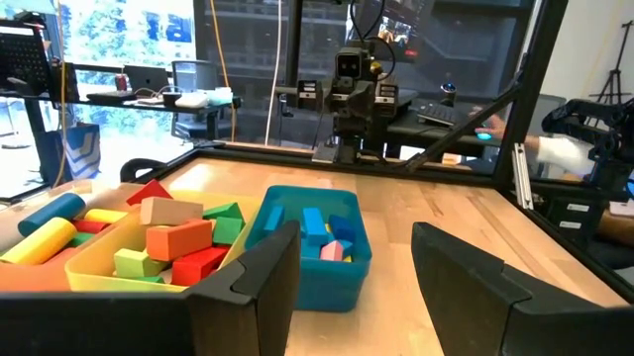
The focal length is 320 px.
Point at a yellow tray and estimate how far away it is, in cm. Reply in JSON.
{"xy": [91, 265], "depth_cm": 29.2}
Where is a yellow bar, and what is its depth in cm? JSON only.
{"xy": [43, 243], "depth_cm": 32.2}
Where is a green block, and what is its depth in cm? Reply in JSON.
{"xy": [228, 228], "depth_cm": 36.9}
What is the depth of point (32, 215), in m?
0.36
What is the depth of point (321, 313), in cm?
32.7
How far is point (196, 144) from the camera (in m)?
0.81
